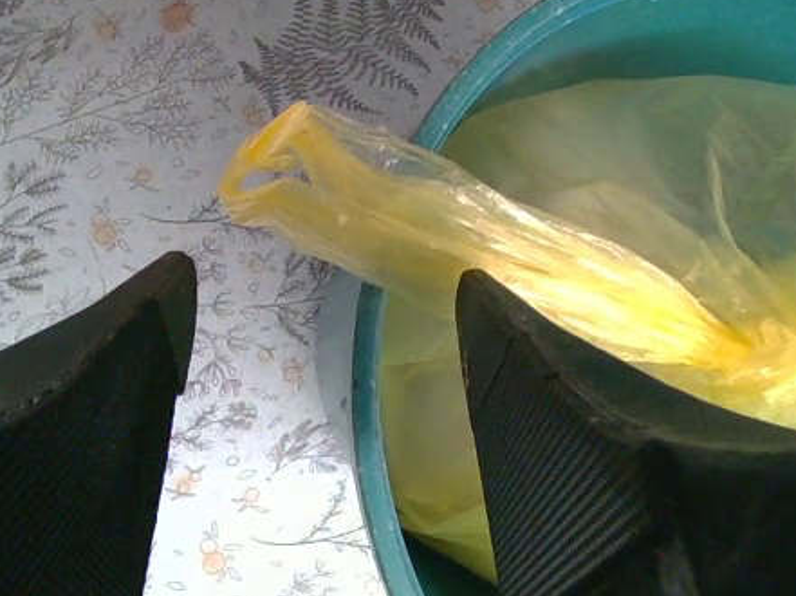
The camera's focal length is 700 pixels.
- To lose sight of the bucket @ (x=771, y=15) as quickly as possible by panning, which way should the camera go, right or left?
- Left
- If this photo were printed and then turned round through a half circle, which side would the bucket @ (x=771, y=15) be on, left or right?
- Left
